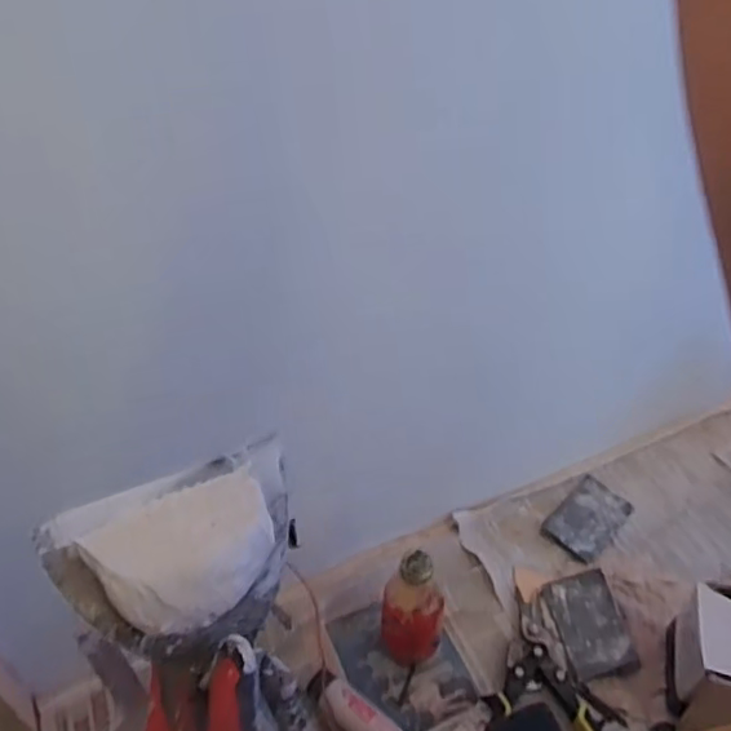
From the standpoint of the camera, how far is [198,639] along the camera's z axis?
16.29 inches

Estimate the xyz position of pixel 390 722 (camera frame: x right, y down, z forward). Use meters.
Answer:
(0.025, 0.350, 0.720)

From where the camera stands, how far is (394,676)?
2.551 ft

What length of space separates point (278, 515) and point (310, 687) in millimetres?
361

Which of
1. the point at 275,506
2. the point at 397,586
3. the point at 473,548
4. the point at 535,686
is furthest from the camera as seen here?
the point at 473,548

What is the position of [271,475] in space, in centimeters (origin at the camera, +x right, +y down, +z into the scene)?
(-5.9, 6.9, 45.9)

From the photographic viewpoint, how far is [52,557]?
0.378 meters

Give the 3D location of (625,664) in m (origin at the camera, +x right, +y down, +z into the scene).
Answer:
(0.271, 0.311, 0.765)

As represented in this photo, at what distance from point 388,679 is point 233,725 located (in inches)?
16.76

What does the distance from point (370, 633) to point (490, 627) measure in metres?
0.133

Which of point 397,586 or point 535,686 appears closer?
point 397,586

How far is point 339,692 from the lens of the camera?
28.63 inches

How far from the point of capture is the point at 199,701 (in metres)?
0.402

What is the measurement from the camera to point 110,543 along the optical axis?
39.5cm

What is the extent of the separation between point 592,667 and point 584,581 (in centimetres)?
9.6

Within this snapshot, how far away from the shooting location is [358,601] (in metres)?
0.835

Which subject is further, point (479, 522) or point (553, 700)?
point (479, 522)

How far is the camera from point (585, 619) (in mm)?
805

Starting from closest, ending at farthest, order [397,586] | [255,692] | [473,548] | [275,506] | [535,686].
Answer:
[255,692], [275,506], [397,586], [535,686], [473,548]

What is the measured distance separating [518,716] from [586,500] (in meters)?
0.293

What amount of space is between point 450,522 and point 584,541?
0.528 feet

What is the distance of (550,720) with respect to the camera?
71.8 centimetres

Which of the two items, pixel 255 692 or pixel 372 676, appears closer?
pixel 255 692
